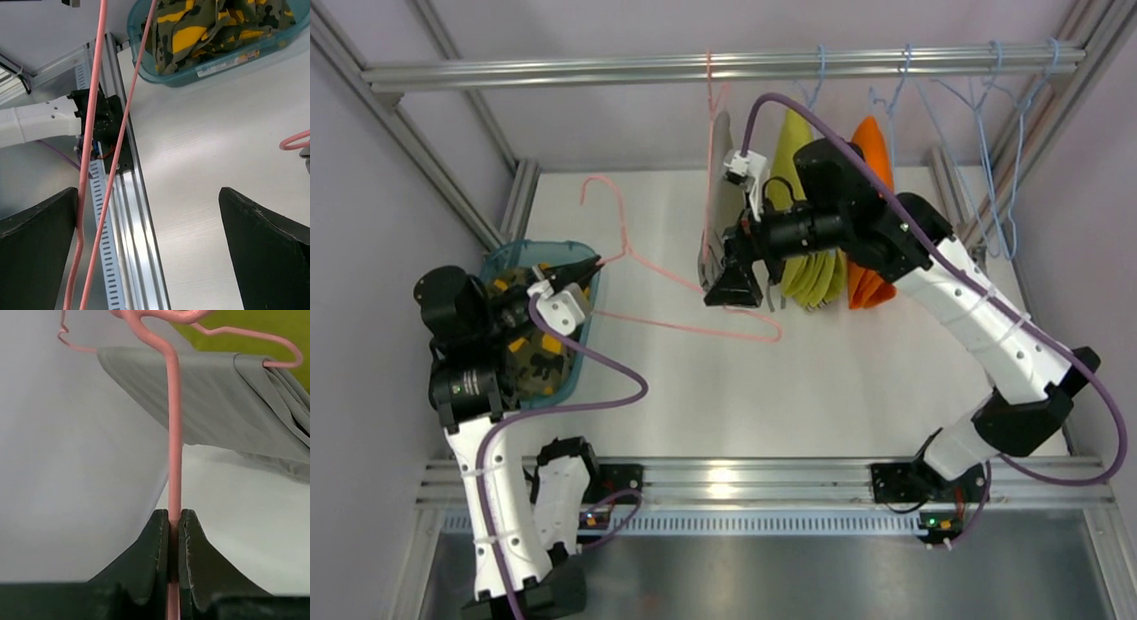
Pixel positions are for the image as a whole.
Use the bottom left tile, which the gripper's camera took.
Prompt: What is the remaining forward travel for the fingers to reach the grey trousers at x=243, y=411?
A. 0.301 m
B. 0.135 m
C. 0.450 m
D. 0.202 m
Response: D.

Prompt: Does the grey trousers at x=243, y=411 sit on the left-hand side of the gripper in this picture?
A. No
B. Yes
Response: A.

